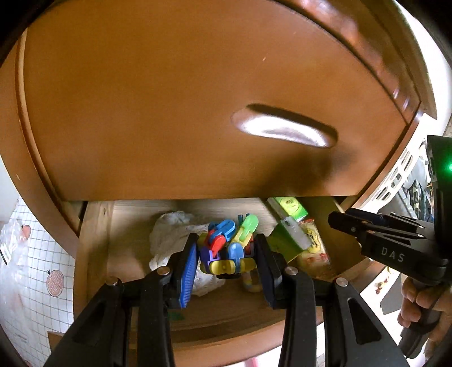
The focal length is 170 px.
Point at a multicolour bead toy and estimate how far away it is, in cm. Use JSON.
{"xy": [226, 250], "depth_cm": 10.2}
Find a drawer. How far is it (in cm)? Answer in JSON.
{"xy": [229, 325], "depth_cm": 9.8}
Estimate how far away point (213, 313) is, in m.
0.153
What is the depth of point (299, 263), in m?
0.218
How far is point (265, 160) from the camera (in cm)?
12.4
